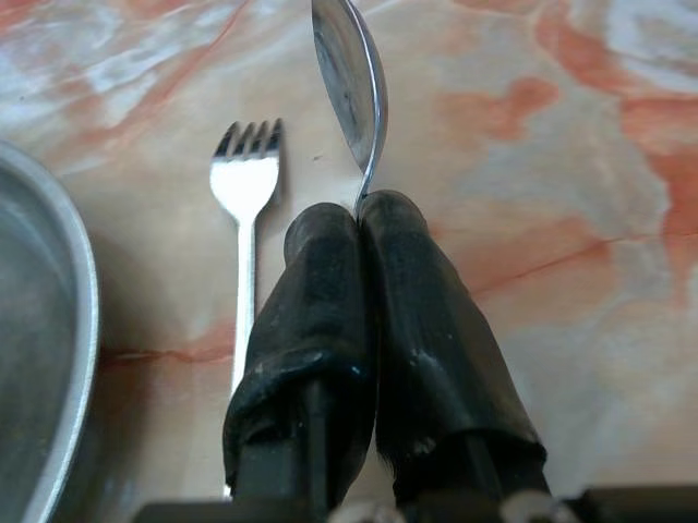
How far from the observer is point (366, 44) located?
0.11m

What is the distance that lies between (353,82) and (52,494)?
0.388ft

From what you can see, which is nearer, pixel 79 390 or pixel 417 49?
pixel 79 390

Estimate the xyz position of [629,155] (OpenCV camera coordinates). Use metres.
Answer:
(0.094, -0.034, 0.148)

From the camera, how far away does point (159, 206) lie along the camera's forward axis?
0.16 m

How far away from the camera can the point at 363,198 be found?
0.11m

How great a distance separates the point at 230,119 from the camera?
17.8 centimetres

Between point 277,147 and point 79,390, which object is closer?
point 79,390

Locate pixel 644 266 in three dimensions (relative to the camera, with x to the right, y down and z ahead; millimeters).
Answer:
(82, 3, 123)

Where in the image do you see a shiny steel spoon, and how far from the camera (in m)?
(349, 81), 0.130 m

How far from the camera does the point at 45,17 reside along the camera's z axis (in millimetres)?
268

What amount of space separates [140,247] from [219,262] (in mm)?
31

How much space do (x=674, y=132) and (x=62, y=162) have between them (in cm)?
23.0

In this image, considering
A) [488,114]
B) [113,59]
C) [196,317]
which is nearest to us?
[196,317]

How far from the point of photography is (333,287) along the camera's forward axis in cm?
6.6

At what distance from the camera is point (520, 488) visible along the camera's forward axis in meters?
0.06

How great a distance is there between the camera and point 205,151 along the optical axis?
0.17 meters
